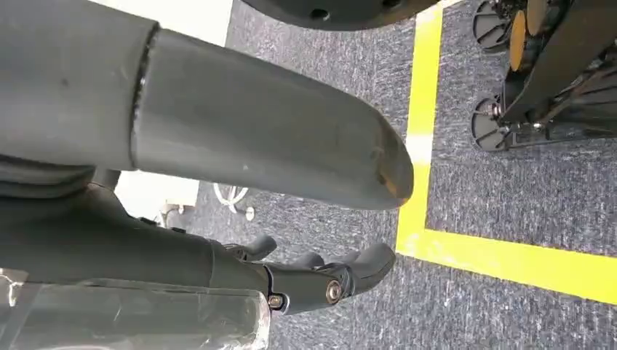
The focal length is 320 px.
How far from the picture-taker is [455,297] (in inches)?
23.32

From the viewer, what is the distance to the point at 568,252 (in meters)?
0.480

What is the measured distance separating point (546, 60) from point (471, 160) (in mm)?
331

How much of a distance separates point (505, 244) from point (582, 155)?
182 millimetres

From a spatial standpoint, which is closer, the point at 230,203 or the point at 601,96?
the point at 601,96

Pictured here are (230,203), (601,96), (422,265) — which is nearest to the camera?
(601,96)

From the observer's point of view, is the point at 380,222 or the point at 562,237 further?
the point at 380,222

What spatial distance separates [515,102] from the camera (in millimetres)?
404

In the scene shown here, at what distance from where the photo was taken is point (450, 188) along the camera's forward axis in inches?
24.74

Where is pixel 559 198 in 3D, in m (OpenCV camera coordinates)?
(0.399, 0.034, 0.496)

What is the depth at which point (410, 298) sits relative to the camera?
65.7cm

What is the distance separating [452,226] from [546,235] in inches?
5.97

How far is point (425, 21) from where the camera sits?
0.729 meters

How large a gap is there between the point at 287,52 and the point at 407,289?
0.873 metres

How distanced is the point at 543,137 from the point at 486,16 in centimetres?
27.3

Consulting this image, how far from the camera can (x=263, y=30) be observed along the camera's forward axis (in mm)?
1266

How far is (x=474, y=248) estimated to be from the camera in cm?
58.0

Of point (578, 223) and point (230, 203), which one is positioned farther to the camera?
point (230, 203)

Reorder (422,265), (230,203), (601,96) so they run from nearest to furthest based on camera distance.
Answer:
(601,96) < (422,265) < (230,203)

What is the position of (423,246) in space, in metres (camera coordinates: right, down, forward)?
(0.238, 0.143, 0.655)

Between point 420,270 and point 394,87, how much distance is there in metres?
0.432

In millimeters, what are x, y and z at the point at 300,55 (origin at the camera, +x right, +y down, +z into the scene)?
(-28, -414, 1065)

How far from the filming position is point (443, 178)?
642 millimetres
